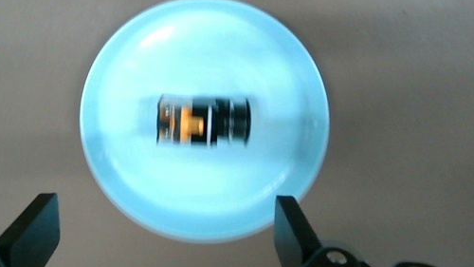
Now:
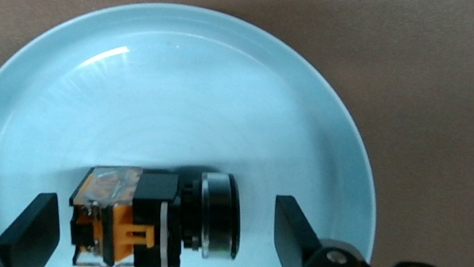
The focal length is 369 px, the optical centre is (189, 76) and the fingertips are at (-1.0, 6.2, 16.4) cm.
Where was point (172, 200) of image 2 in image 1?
[214, 107]
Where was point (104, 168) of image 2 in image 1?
[169, 94]
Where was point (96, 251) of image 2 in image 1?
[169, 134]
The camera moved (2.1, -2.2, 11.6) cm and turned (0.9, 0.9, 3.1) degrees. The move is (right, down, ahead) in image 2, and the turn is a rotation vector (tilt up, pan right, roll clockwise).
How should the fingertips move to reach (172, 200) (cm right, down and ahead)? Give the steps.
Match in image 1: (214, 107)
Lens distortion: small
Corrected for the turn = (214, 107) rotated by (-0.9, -0.9, -3.1) degrees = (210, 112)
Disparity in y = 112 - 200 = -88 px
Pixels from centre = 112 - 76 = 36 px
Depth = (focal length × move down - pixels from centre × move ahead) / disparity = (369 × (-2.2) - 36 × 11.6) / (-88) = (-811.8 - 417.6) / (-88) = -1229.4 / (-88) = 14.0 cm
Right of the camera = (x - centre x) × depth / focal length = (172 - 189) × 14.0 / 369 = -0.6 cm
Down from the camera = (y - centre y) × depth / focal length = (200 - 76) × 14.0 / 369 = 4.7 cm
From the fingertips = (right, down, depth) - fingertips = (-0.6, 4.7, 14.0) - (-1.0, 6.2, 16.4) = (0.4, -1.5, -2.4) cm
Between the fingers? maybe
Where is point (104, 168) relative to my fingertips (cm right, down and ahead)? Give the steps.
Match in image 1: (169, 94)
Lens distortion: small
Corrected for the turn = (169, 94) rotated by (-0.9, -0.9, -3.1) degrees = (164, 101)
Disparity in y = 101 - 168 = -67 px
Pixels from centre = 101 - 76 = 25 px
Depth = (focal length × move down - pixels from centre × move ahead) / disparity = (369 × (-2.2) - 25 × 11.6) / (-67) = (-811.8 - 290) / (-67) = -1101.8 / (-67) = 16.4 cm
Right of the camera = (x - centre x) × depth / focal length = (104 - 189) × 16.4 / 369 = -3.8 cm
Down from the camera = (y - centre y) × depth / focal length = (168 - 76) × 16.4 / 369 = 4.1 cm
From the fingertips = (right, down, depth) - fingertips = (-3.8, 4.1, 16.4) - (-1.0, 6.2, 16.4) = (-2.8, -2.1, 0.0) cm
Between the fingers? no
